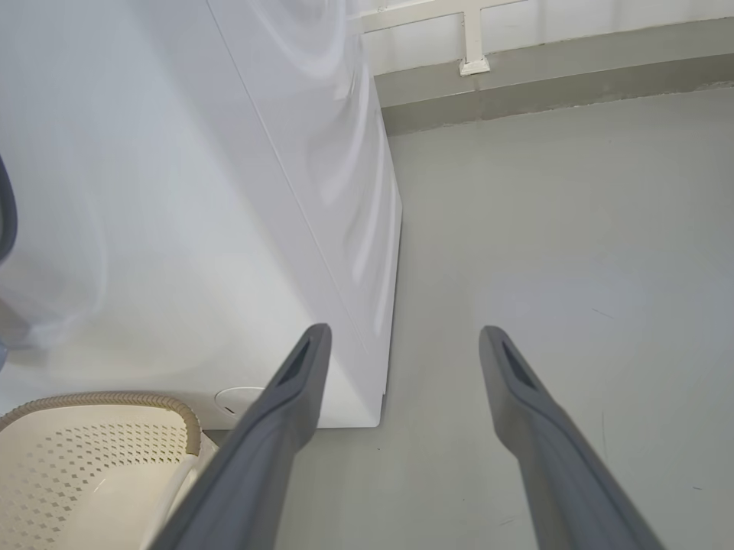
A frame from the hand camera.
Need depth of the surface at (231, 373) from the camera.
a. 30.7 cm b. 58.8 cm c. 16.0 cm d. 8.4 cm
a. 30.7 cm
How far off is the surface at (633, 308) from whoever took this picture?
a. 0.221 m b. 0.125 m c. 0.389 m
c. 0.389 m
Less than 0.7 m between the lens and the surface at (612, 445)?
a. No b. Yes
b. Yes
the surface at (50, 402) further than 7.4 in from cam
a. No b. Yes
b. Yes
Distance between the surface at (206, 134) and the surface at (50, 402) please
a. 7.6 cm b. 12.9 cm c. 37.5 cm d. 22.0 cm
c. 37.5 cm
